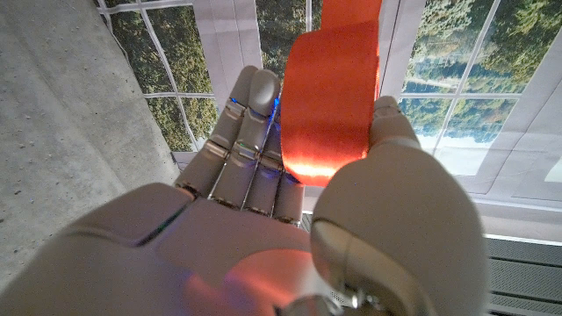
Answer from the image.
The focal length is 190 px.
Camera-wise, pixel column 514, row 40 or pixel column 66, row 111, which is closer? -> I'd say pixel column 514, row 40.
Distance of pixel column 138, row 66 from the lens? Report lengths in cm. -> I'd say 55 centimetres.
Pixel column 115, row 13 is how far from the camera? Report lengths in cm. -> Estimated at 49 centimetres.
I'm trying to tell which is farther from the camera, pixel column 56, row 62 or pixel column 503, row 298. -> Pixel column 503, row 298.
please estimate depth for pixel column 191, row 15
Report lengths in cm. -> It's 46 centimetres away.
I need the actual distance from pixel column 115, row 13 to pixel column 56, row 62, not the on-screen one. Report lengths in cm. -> Approximately 18 centimetres.
